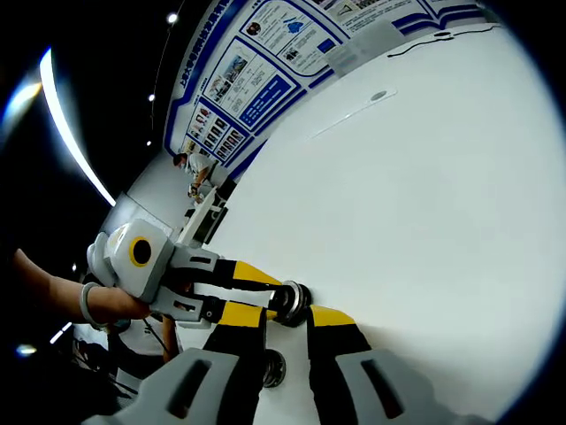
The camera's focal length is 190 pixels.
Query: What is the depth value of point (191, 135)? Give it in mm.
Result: Approximately 3015 mm.
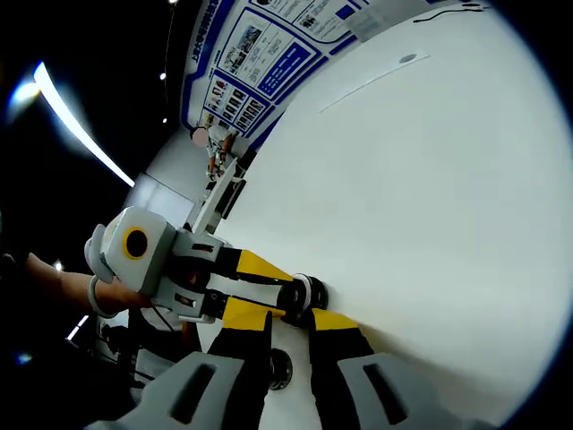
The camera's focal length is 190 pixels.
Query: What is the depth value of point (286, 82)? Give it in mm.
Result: Approximately 1976 mm.
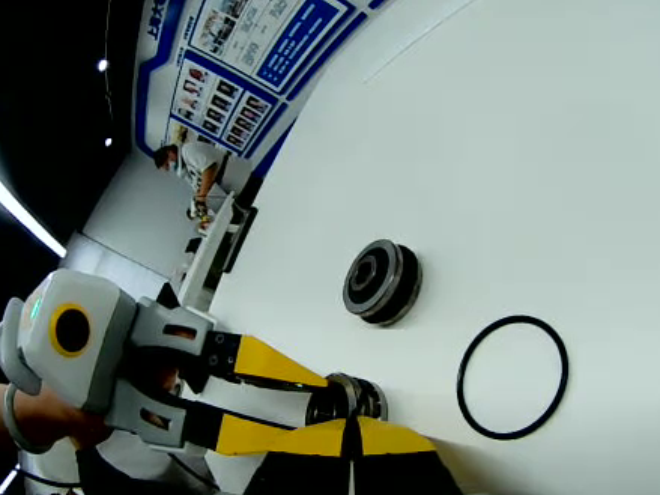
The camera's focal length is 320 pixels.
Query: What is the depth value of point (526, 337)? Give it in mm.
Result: Approximately 89 mm.
